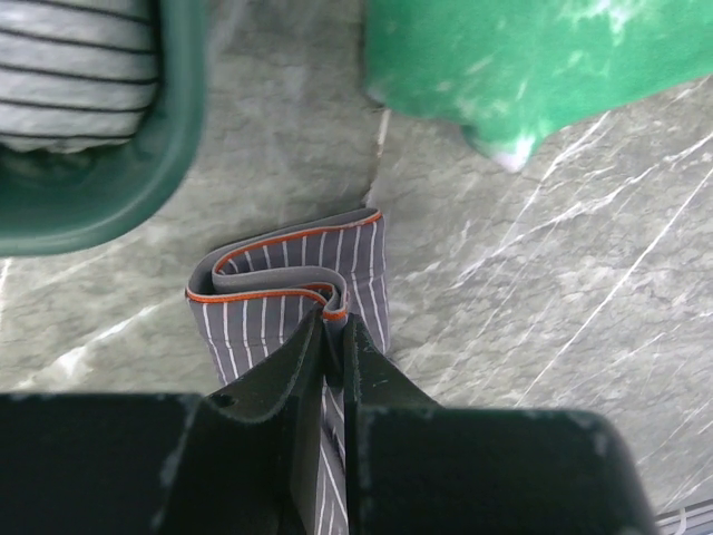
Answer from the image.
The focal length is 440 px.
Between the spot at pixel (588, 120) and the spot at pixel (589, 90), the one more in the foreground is the spot at pixel (589, 90).
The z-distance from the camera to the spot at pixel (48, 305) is six inches.
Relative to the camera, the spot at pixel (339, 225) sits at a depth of seven inches.
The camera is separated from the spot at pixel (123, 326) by seven inches.
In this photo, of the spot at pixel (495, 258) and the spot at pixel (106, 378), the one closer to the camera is the spot at pixel (106, 378).
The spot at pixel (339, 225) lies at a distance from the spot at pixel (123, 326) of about four inches.
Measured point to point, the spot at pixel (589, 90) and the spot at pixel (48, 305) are eight inches apart.
